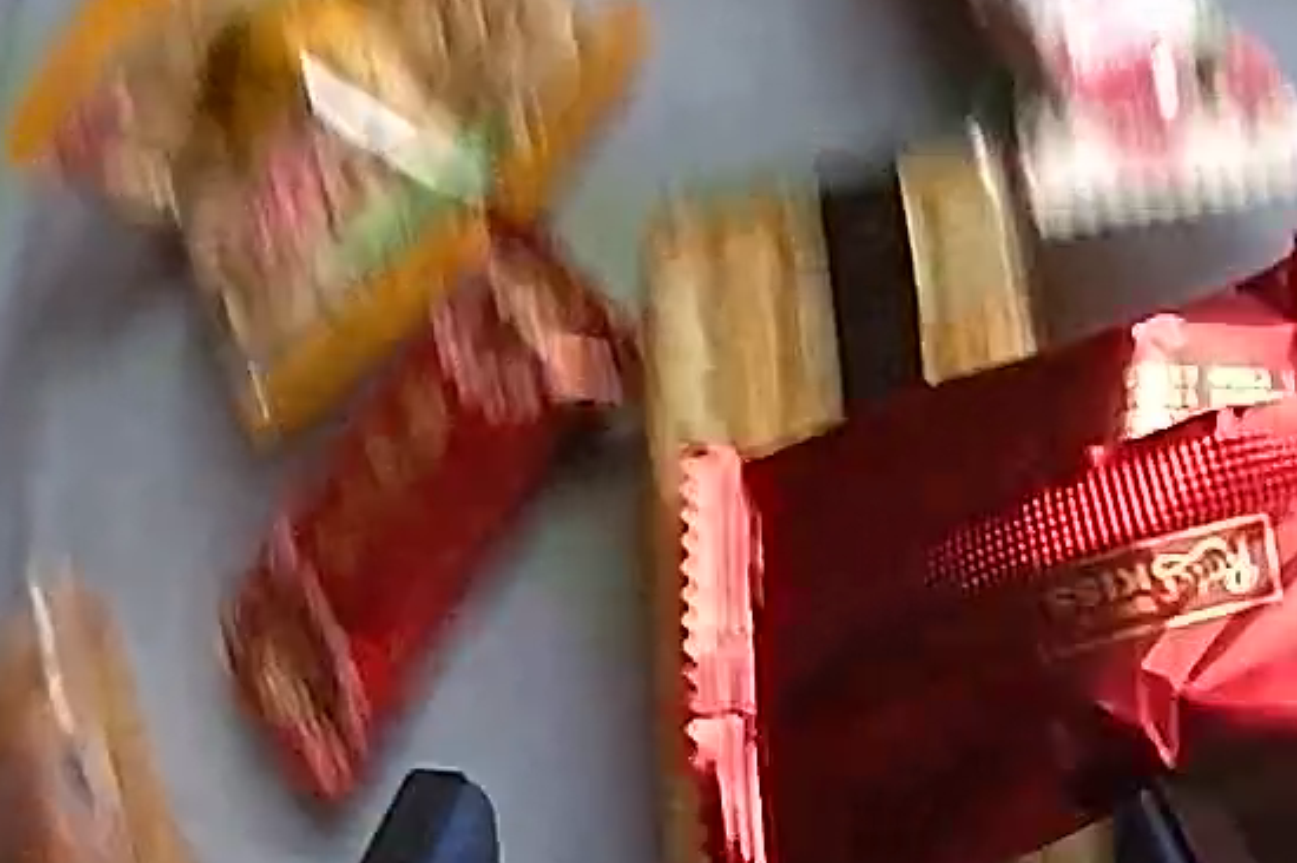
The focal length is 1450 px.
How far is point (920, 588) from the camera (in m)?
0.135
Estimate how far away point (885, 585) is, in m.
0.137
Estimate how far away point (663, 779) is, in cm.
17.2
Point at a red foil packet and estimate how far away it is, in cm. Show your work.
Pixel: (517, 366)
Edges: (333, 451), (487, 561)
Size in the image = √((487 - 333)² + (561 - 451)²) = 189 px
True size ≈ 2.6 cm
Distance from the camera = focal length × true size / size in the image = 1450 × 2.6 / 189 = 19.9 cm
